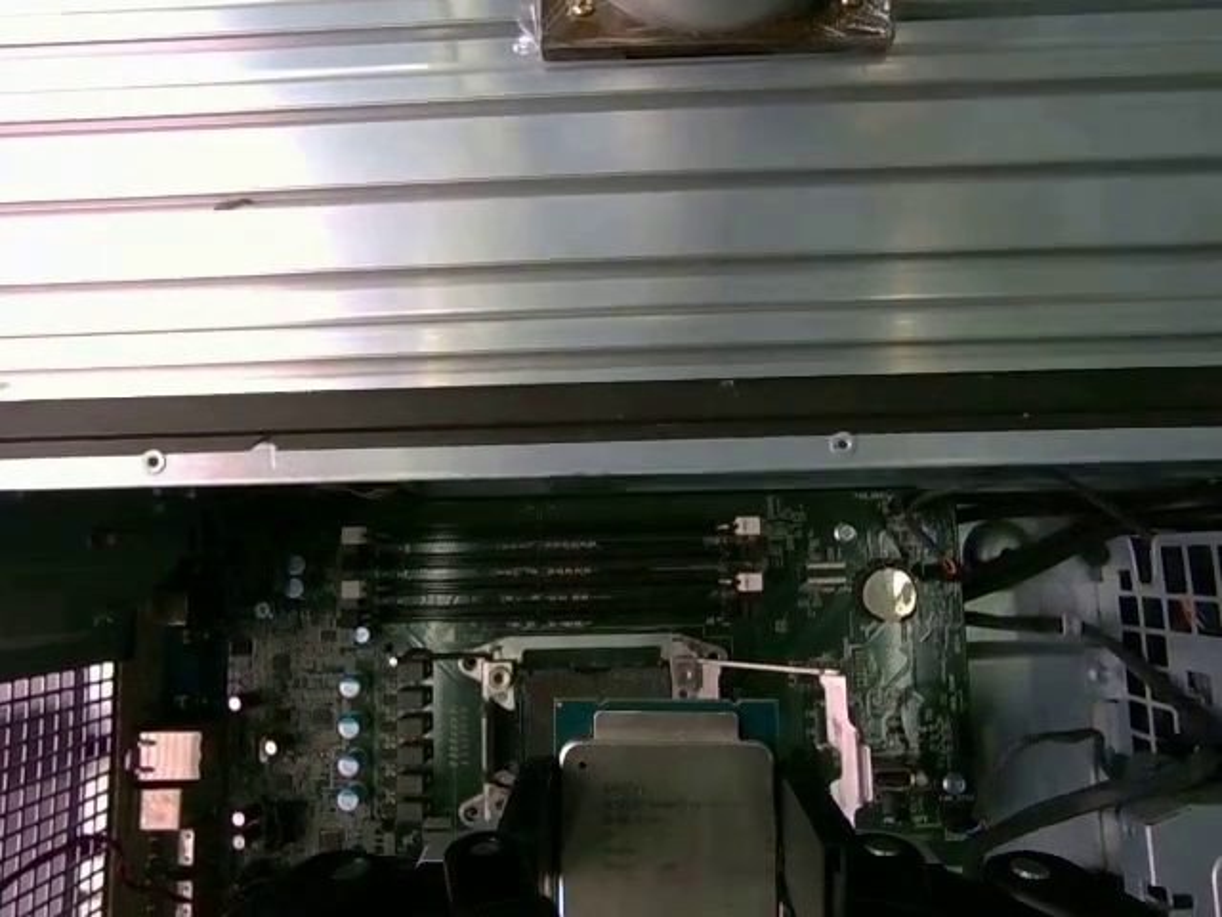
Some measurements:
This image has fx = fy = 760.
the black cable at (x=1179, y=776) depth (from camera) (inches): 8.3
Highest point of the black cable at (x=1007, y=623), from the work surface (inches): 0.6
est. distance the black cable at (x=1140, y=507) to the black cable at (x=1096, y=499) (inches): 1.1
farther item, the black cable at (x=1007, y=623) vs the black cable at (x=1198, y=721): black cable at (x=1007, y=623)
